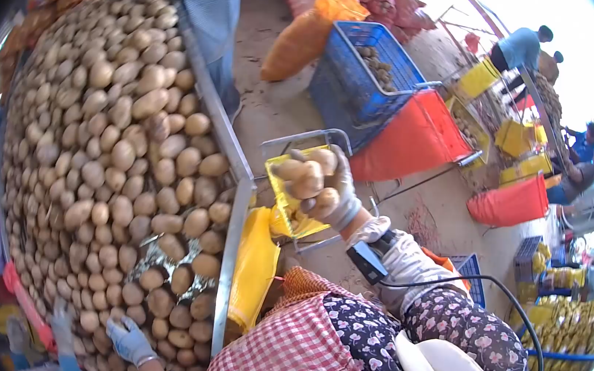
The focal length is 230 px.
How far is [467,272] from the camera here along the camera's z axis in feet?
3.67

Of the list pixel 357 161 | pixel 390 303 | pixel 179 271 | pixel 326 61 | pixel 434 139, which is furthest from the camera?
pixel 357 161

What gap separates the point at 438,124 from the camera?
2.887 feet

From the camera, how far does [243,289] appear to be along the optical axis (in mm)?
532

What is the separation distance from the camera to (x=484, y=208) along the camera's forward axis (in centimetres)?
137.1

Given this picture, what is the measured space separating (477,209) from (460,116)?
79.3 cm

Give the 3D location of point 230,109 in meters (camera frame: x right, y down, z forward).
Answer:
(-0.359, -0.415, 1.140)

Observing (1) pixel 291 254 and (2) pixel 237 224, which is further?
(1) pixel 291 254

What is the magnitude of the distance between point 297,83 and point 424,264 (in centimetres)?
142.9

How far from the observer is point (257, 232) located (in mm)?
660

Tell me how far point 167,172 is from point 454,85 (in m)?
2.23

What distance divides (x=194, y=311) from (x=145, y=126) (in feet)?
1.33

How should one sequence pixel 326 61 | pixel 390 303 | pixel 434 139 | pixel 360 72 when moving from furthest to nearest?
pixel 326 61 → pixel 360 72 → pixel 434 139 → pixel 390 303

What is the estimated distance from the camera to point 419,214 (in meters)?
1.39

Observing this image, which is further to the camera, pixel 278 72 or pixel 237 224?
pixel 278 72

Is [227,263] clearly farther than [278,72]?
No

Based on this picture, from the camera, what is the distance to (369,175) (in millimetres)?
1298

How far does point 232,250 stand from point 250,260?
0.21 metres

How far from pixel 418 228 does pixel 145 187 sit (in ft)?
4.98

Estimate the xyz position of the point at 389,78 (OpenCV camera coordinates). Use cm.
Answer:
(53.6, -62.8, 112.9)

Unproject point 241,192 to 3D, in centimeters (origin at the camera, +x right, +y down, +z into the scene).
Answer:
(-10.4, 1.3, 41.8)

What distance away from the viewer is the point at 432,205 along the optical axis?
1411 millimetres

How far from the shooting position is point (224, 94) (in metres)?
1.03
